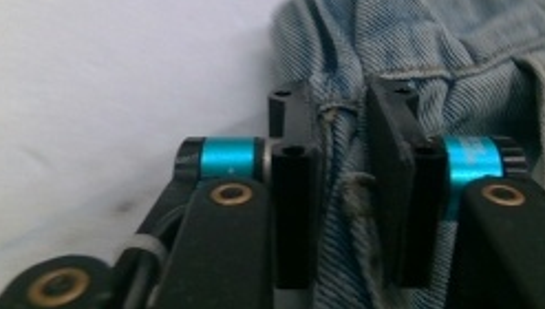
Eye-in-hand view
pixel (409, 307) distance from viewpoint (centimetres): 9.4
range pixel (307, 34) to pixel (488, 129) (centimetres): 6.3
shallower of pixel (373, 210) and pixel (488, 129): pixel (373, 210)
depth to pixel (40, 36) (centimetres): 13.1
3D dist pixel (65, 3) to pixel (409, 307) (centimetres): 12.1
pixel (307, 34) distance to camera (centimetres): 13.8
